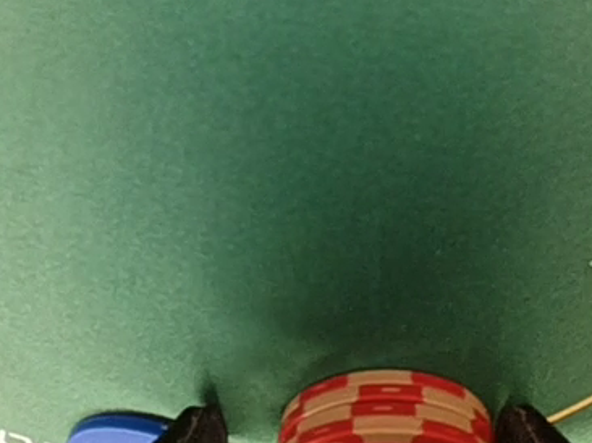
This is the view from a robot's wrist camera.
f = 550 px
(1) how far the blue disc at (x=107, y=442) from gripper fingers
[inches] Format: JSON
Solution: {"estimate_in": 2.1}
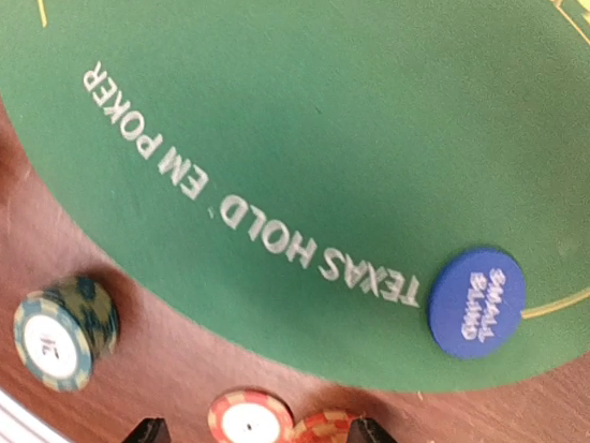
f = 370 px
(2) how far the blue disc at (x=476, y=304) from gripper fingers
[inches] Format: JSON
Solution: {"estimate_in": 4.1}
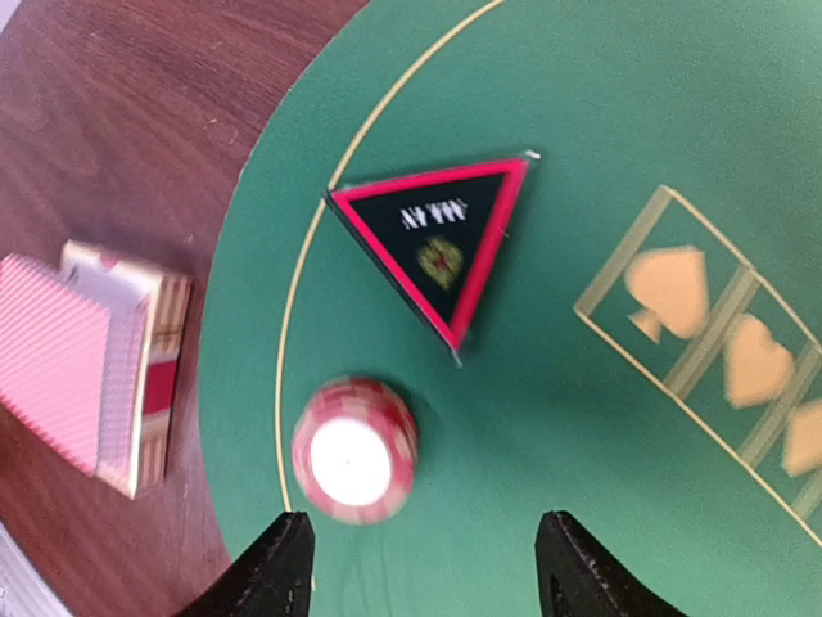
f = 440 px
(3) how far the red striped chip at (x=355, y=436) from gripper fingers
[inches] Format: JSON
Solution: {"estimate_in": 1.7}
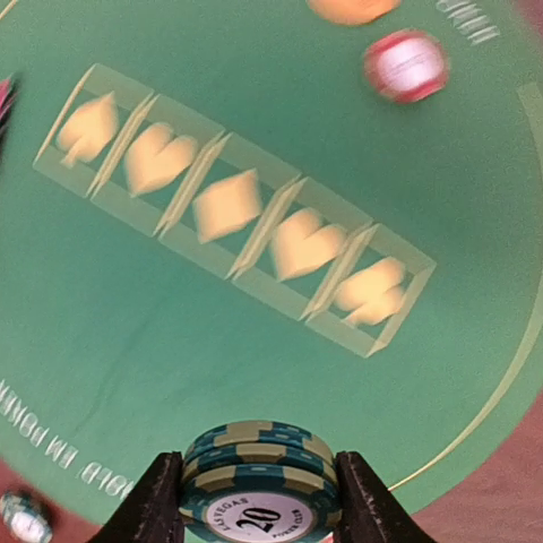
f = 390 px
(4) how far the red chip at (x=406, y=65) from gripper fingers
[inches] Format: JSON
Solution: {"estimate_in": 8.0}
